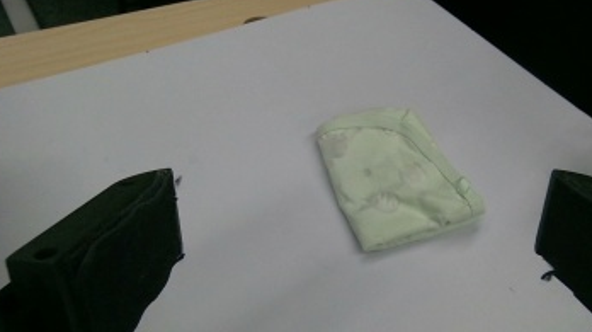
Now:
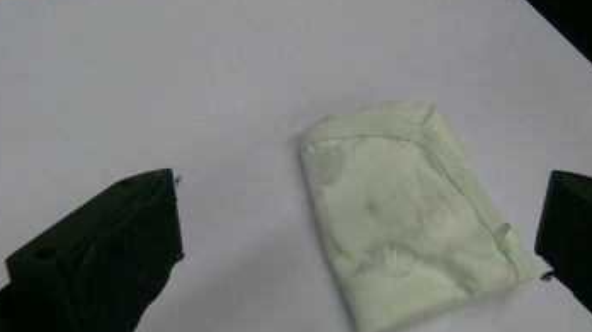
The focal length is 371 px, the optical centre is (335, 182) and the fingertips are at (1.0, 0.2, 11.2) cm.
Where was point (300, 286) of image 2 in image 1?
[320, 221]
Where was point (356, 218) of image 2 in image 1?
[357, 179]
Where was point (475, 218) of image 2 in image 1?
[440, 176]
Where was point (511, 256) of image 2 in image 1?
[465, 195]
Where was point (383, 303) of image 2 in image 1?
[378, 228]
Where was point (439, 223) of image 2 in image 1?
[415, 180]
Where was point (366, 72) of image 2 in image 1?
[361, 92]
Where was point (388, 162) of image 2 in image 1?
[378, 144]
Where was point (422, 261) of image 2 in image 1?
[404, 203]
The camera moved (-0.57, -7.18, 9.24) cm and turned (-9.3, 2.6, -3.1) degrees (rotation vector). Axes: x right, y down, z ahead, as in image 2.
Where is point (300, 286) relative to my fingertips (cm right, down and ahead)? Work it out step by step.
Same point in image 1: (320, 221)
Lens distortion: small
Corrected for the turn = (320, 221) rotated by (9.3, -2.6, 3.1) degrees = (303, 159)
Shift in y = 159 - 286 = -127 px
Pixels from centre = 159 - 182 = -23 px
Depth = (focal length * move down - pixels from centre * move ahead) / shift = (371 * (-7.18) - (-23) * 9.24) / (-127) = (-2663.78 - (-212.52)) / (-127) = -2451.26 / (-127) = 19.3 cm
Right of the camera = (x - centre x) * depth / focal length = (300 - 335) * 19.3 / 371 = -1.8 cm
Down from the camera = (y - centre y) * depth / focal length = (286 - 182) * 19.3 / 371 = 5.4 cm
Offset = (right, down, depth) - fingertips = (-1.8, 5.4, 19.3) - (1.0, 0.2, 11.2) = (-2.8, 5.2, 8.1) cm
Between the fingers? no
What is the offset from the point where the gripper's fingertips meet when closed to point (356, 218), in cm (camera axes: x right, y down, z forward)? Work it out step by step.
Same point in image 1: (357, 179)
Lens distortion: small
Corrected for the turn = (357, 179) rotated by (9.3, -2.6, 3.1) degrees = (342, 119)
Shift in y = 119 - 218 = -99 px
Pixels from centre = 119 - 182 = -63 px
Depth = (focal length * move down - pixels from centre * move ahead) / shift = (371 * (-7.18) - (-63) * 9.24) / (-99) = (-2663.78 - (-582.12)) / (-99) = -2081.66 / (-99) = 21.0 cm
Right of the camera = (x - centre x) * depth / focal length = (356 - 335) * 21.0 / 371 = 1.2 cm
Down from the camera = (y - centre y) * depth / focal length = (218 - 182) * 21.0 / 371 = 2.0 cm
Offset = (right, down, depth) - fingertips = (1.2, 2.0, 21.0) - (1.0, 0.2, 11.2) = (0.2, 1.8, 9.8) cm
Between the fingers? no
